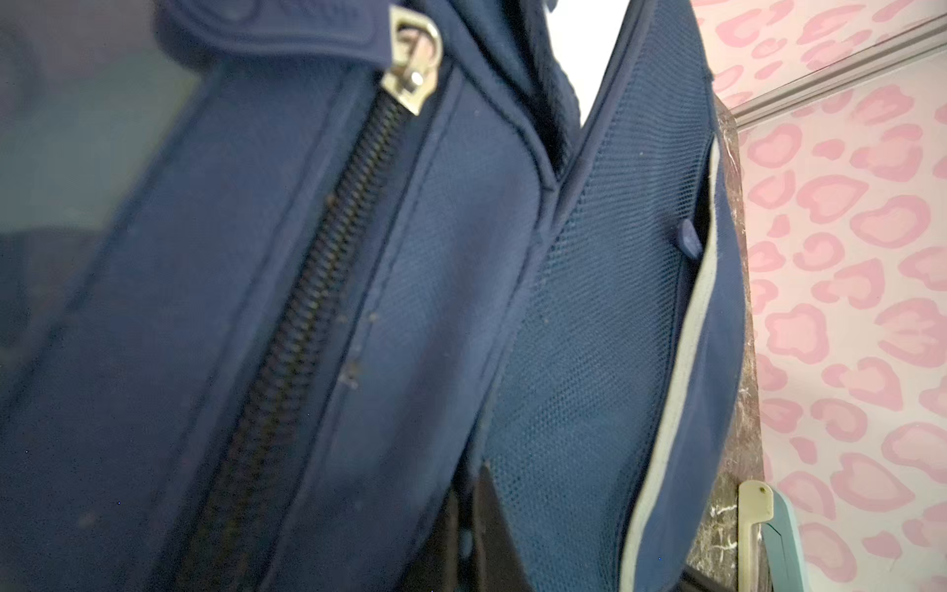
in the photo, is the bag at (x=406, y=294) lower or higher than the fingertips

Higher

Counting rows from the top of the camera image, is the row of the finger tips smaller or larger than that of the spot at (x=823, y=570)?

Smaller

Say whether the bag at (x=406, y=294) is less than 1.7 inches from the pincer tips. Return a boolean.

False

